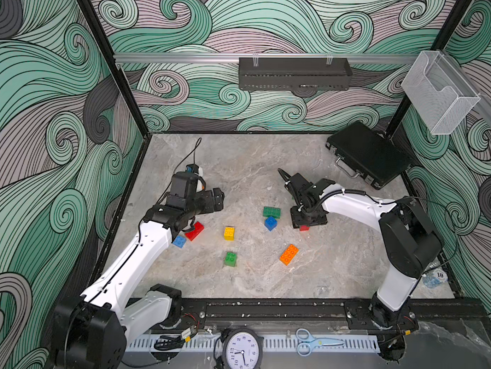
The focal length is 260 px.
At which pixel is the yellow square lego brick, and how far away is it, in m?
(229, 232), 0.880 m
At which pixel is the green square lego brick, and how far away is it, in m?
(230, 259), 0.821 m
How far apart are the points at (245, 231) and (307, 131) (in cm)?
60.2
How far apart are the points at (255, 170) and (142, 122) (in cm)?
58.7
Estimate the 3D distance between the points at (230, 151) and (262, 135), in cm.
17.6
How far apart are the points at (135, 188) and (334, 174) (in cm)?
81.9
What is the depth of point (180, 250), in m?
0.877
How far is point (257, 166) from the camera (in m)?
1.115
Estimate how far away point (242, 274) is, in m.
0.828
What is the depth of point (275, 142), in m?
1.204
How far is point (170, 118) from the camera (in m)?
1.220
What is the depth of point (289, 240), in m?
0.901
